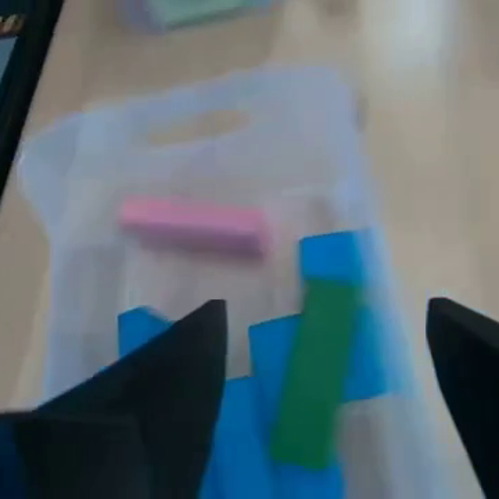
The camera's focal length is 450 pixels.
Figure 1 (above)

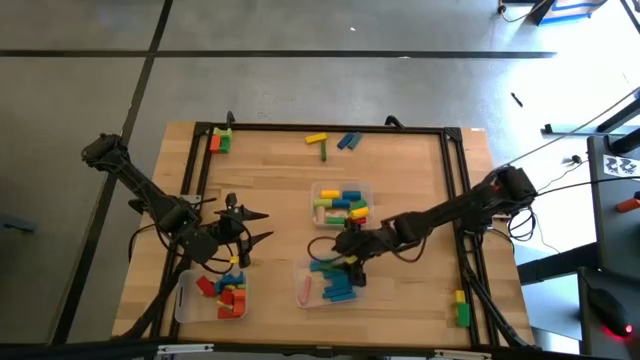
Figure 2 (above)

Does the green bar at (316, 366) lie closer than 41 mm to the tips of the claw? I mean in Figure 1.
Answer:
No.
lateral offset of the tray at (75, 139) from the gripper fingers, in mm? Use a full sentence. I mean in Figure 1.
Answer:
The left/right displacement of the tray at (75, 139) relative to the tool tip is 148 mm to the left.
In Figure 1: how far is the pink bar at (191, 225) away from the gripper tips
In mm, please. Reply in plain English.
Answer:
Straight-line range from the fingertips to the pink bar at (191, 225): 126 mm.
